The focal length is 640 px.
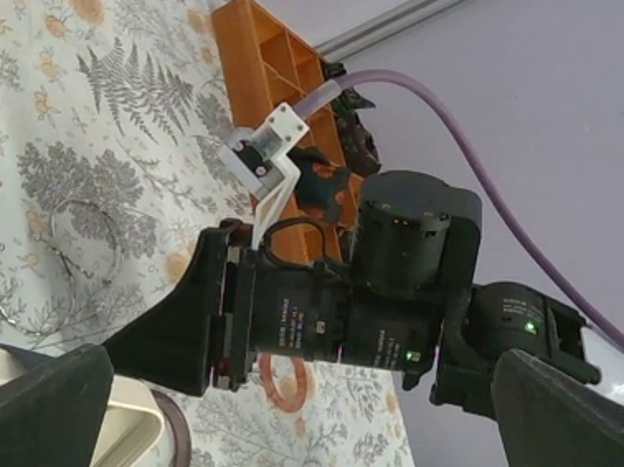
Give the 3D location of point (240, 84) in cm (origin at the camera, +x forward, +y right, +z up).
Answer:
(71.4, -7.8, 16.1)

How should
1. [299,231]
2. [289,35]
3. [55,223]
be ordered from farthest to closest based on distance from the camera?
[289,35] > [299,231] > [55,223]

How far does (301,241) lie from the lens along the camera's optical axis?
25.64 inches

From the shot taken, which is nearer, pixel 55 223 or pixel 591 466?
pixel 591 466

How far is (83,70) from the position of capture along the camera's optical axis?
52.0 centimetres

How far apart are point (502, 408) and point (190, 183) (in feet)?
1.611

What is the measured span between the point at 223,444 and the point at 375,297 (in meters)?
0.230

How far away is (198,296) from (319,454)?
13.25 inches

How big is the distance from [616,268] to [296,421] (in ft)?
1.576

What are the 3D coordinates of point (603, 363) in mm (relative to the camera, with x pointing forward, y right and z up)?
(365, 168, -75)

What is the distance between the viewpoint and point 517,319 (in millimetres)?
359

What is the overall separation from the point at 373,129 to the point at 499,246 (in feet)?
0.868

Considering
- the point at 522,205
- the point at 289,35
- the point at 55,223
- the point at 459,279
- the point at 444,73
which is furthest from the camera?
the point at 444,73

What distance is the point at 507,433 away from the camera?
0.456ft

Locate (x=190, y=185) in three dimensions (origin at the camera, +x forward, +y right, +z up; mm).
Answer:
(599, -112, 44)

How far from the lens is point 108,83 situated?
0.542 meters

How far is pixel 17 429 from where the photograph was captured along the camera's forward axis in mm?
102

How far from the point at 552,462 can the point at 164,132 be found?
1.721ft

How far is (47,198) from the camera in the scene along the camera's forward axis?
440 millimetres

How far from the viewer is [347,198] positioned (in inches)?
32.10

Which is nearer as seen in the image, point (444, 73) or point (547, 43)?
point (547, 43)

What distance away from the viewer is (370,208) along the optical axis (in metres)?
0.341

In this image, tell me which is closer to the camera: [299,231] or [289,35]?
[299,231]
